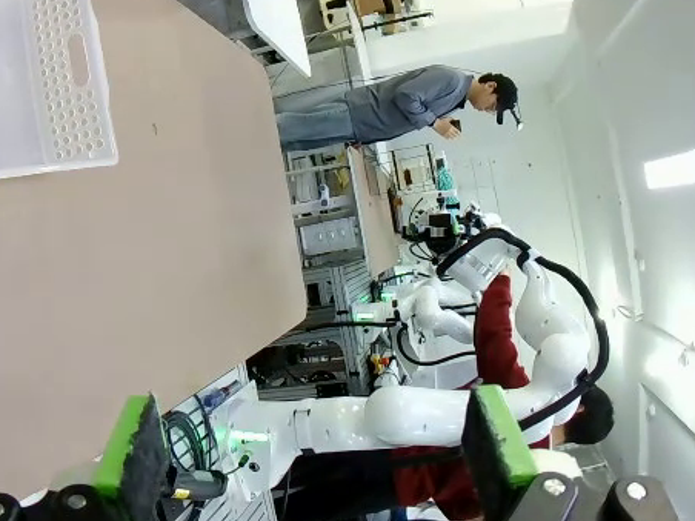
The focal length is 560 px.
the surface at [248, 434] or the surface at [6, 97] nearer to camera
the surface at [6, 97]
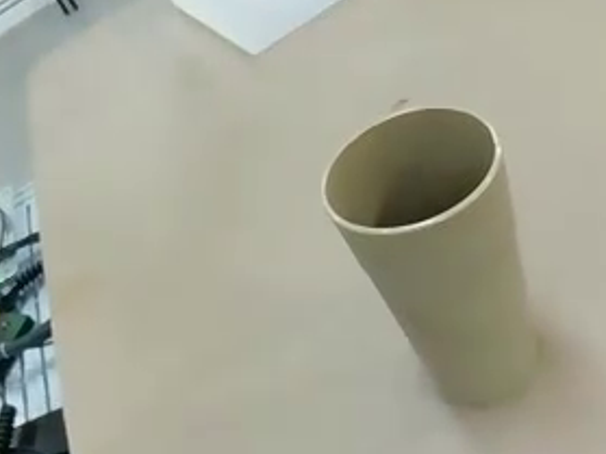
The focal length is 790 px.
the surface at [116, 431] or the cup seen at [435, 255] nearer to camera
the cup seen at [435, 255]
